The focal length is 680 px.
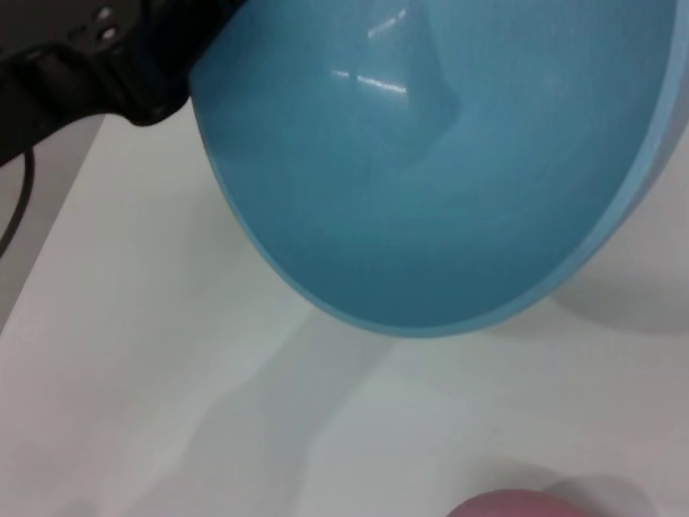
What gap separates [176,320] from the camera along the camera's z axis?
51.1cm

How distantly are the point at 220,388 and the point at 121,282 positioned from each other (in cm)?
18.4

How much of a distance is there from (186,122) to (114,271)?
0.142m

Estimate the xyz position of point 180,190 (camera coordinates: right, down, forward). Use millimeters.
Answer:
(-135, -56, 567)

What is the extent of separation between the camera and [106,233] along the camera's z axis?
2.052 feet

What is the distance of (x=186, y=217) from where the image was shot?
55.0cm

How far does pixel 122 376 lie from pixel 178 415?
90 millimetres

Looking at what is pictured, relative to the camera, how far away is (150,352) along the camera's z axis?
1.702ft

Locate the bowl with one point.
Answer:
[440,177]

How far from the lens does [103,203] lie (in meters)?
0.647

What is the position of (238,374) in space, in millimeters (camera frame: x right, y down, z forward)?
(-68, 74, 441)

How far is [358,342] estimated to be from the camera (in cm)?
38.3

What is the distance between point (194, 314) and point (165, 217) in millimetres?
112

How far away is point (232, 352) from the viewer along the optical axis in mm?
454

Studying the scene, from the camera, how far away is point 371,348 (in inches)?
14.79
